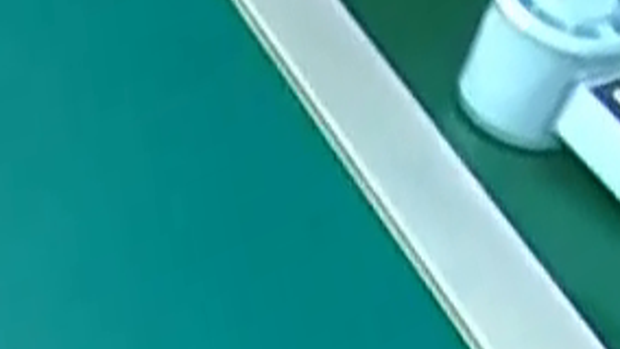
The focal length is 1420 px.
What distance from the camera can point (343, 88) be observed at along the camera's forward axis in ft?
1.773

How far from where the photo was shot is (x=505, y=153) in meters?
0.536

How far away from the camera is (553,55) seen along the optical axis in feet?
1.654

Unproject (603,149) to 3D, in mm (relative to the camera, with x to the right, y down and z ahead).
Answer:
(103, -9, 510)

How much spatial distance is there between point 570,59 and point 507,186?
6.1 centimetres

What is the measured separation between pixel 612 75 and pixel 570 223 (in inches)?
2.29

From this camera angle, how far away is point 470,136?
53.7 centimetres

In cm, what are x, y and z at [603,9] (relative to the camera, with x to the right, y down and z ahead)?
(10.2, -5.8, 50.6)

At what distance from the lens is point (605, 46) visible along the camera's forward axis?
19.84 inches

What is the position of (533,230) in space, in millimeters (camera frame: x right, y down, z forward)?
(83, 21, 537)

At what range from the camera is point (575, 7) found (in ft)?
1.654

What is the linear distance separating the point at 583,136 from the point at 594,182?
0.019 meters

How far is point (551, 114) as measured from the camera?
0.520 m

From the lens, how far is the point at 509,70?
0.518 m

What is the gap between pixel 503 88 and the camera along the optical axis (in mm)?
522
